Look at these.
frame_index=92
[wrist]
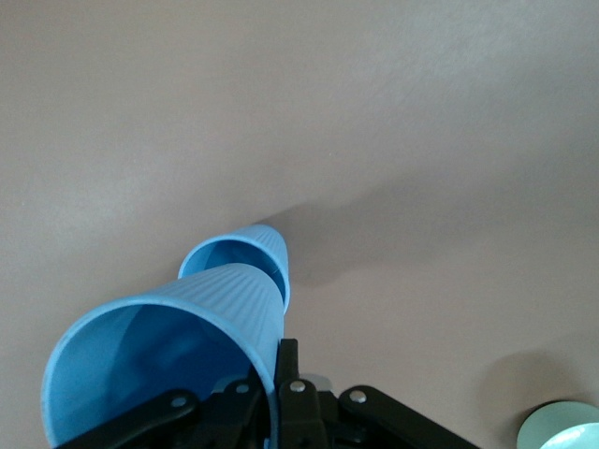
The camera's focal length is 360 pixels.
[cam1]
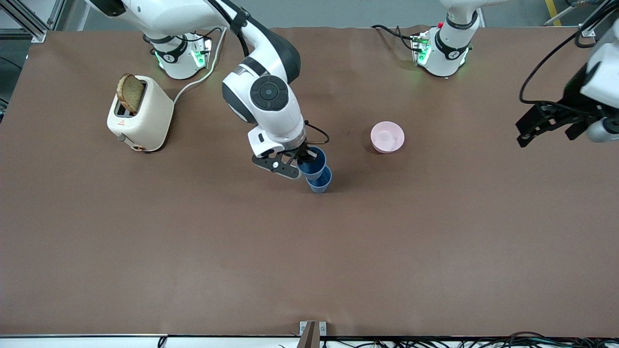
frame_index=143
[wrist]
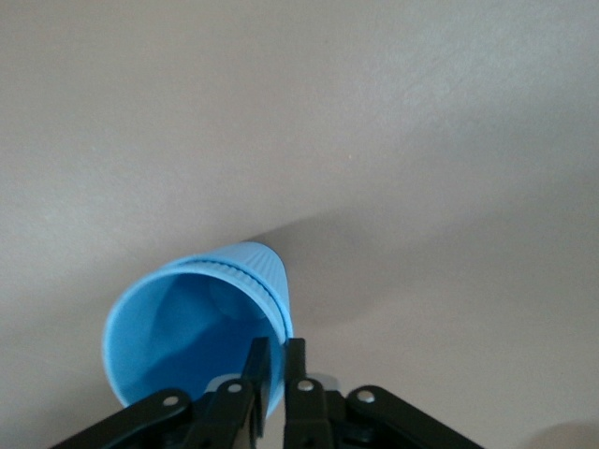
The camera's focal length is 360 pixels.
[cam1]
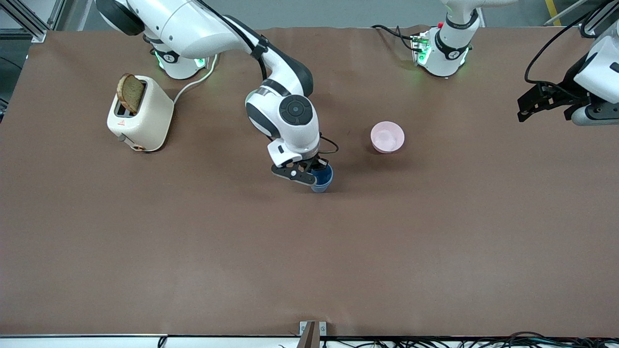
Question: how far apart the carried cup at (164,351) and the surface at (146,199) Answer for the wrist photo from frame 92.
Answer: 0.212 m or so.

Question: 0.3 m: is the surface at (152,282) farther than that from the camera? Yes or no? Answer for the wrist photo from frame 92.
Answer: Yes.

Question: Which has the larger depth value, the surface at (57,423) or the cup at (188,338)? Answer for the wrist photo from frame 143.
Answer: Farther: the surface at (57,423)

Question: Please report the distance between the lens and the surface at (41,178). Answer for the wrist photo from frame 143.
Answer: Maybe 0.269 m.

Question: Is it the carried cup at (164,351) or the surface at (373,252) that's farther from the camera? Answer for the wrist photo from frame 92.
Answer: Farther: the surface at (373,252)

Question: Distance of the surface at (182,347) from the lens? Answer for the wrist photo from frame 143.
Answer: Around 0.203 m.

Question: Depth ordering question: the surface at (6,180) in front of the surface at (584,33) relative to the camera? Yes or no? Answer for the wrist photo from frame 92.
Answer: No.

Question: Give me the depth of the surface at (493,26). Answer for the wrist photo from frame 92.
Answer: 0.305 m, roughly.

